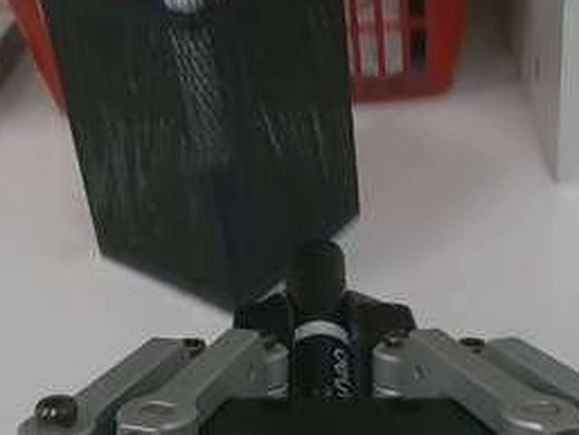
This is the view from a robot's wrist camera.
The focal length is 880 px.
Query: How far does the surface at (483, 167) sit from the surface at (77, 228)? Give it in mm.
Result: 161 mm.
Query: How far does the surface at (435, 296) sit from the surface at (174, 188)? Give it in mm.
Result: 92 mm.
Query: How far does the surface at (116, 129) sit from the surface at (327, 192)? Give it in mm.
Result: 78 mm.
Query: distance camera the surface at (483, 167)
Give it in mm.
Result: 350 mm.
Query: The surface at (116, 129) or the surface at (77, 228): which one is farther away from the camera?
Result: The surface at (77, 228).
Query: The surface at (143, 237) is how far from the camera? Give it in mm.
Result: 300 mm.
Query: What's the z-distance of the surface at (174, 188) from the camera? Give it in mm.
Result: 274 mm.
